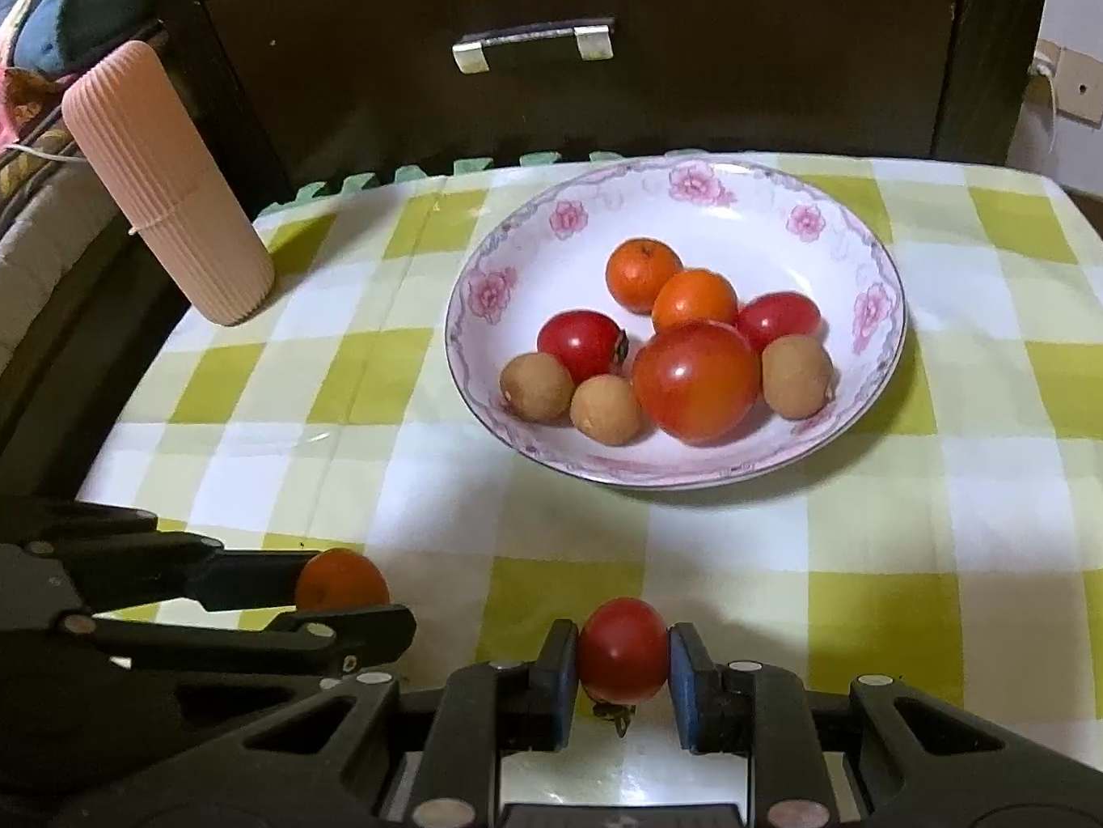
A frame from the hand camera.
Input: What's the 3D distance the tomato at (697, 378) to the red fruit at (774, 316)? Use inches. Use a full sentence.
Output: A string stretched from the tomato at (697, 378) to the red fruit at (774, 316) would measure 1.9 inches.
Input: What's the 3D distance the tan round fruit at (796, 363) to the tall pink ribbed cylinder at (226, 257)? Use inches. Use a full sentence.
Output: A string stretched from the tan round fruit at (796, 363) to the tall pink ribbed cylinder at (226, 257) would measure 11.8 inches.
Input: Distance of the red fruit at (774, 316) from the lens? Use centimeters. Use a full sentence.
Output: From the lens, the red fruit at (774, 316) is about 21.2 centimeters away.
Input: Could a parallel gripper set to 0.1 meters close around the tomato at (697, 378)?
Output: Yes.
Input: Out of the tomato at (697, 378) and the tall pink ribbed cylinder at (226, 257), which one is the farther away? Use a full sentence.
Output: Ranking the tomato at (697, 378) and the tall pink ribbed cylinder at (226, 257) by depth, the farther comes out as the tall pink ribbed cylinder.
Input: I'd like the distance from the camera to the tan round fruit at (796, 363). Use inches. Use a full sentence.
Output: The z-distance from the camera to the tan round fruit at (796, 363) is 7.6 inches.
